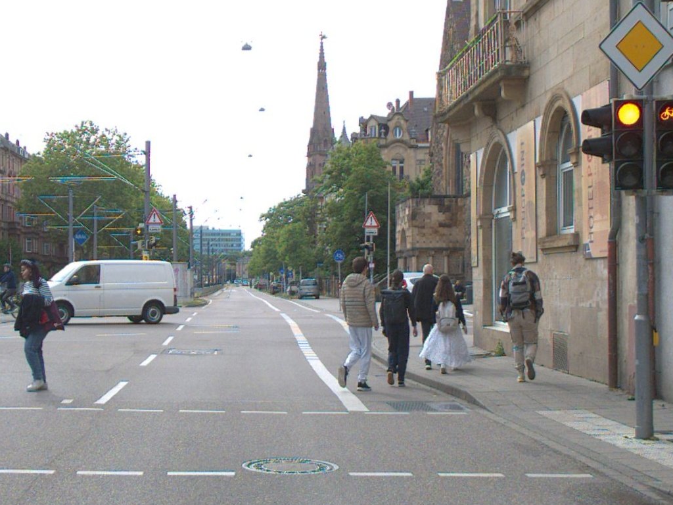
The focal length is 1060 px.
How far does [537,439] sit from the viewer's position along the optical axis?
1006cm

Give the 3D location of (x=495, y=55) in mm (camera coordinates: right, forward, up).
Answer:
(2688, 18290, 3176)

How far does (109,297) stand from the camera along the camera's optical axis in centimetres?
3281

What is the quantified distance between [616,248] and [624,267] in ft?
0.85

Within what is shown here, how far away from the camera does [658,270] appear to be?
13100 millimetres

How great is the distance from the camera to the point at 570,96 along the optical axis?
15.8 m

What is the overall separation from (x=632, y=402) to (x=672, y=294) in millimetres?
1300

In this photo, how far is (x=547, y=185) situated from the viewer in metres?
17.1

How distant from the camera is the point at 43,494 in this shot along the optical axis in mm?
7120

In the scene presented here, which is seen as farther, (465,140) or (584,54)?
(465,140)

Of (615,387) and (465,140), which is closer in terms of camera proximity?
(615,387)

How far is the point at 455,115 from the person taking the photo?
22.1 meters

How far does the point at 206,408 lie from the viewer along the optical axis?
1221 centimetres

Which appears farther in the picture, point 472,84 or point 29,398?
point 472,84

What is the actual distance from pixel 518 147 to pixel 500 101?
1.62 metres

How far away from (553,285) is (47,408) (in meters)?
8.32

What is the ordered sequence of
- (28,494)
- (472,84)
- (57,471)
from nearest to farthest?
(28,494) → (57,471) → (472,84)

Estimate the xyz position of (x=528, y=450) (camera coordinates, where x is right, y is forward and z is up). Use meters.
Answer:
(1.67, 9.39, -1.65)

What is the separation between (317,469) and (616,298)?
673 centimetres

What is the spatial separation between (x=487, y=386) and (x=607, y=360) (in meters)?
1.65

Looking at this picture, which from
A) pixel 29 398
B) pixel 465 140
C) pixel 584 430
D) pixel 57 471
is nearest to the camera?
pixel 57 471

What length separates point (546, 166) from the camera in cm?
1703

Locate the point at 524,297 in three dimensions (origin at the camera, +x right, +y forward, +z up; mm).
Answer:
(2550, 14664, -590)
